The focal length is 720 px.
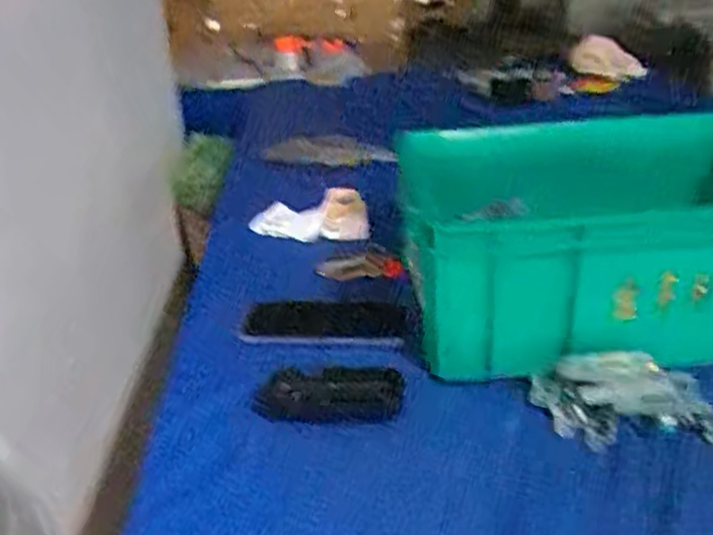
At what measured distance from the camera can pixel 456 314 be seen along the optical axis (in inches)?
24.82

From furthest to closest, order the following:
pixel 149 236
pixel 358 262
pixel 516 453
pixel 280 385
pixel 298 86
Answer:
pixel 298 86
pixel 149 236
pixel 358 262
pixel 280 385
pixel 516 453

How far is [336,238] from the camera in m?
0.943

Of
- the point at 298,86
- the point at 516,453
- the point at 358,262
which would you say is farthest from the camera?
the point at 298,86

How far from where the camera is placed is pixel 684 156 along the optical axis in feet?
2.800

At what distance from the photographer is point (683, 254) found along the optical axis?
0.565m

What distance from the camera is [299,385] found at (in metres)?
0.638

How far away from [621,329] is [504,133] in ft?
0.934

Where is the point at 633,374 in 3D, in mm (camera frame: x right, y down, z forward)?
(214, 83, 557)

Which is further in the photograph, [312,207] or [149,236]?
[149,236]

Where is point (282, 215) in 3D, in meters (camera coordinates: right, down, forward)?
(-0.101, -0.070, 0.979)

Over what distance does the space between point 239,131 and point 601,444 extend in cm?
146.0

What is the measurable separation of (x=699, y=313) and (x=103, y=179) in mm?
1267

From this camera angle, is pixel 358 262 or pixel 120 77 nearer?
pixel 358 262

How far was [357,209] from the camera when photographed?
961 mm

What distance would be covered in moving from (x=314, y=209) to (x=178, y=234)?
25.99 inches

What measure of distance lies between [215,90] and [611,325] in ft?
5.115

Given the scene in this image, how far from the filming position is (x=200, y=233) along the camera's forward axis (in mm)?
1582

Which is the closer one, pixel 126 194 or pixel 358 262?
pixel 358 262

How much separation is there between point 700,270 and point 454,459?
25.0 cm

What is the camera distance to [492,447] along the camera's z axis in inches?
22.59

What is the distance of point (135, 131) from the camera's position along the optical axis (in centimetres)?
162.8

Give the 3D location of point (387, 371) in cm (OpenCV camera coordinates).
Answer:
(2.7, 9.0, 62.0)
